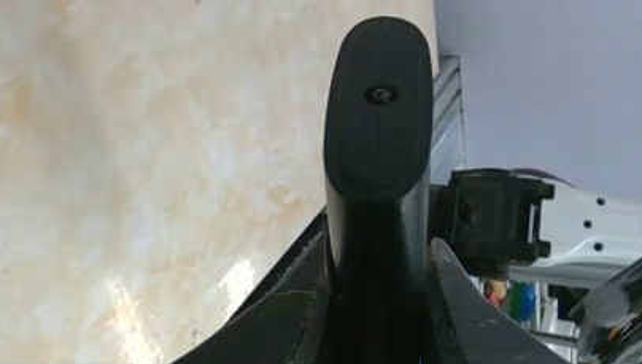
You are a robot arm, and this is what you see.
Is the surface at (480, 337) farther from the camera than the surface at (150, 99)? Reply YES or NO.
NO

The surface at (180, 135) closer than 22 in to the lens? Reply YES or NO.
YES

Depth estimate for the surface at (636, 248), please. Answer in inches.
20.2

